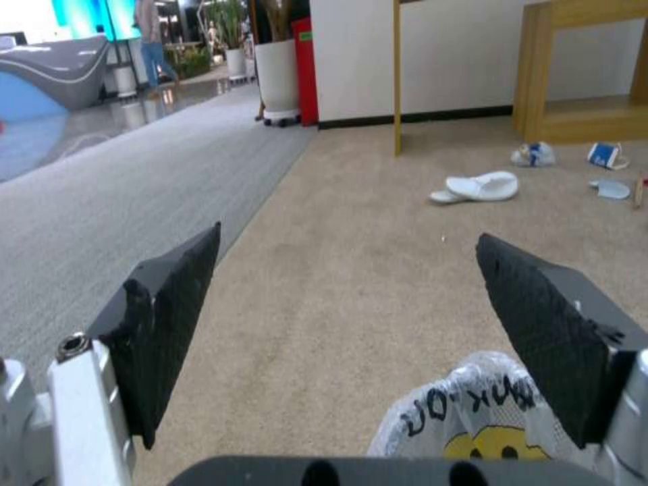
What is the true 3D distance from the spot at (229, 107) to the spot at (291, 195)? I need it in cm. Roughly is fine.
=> ~270 cm
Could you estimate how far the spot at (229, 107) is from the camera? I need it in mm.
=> ~3745 mm
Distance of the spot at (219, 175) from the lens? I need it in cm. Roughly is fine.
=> ~182 cm
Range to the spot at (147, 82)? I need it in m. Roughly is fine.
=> ~6.07 m
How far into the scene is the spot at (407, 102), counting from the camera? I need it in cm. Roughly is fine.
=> ~218 cm
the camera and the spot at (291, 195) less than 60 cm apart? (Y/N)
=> N
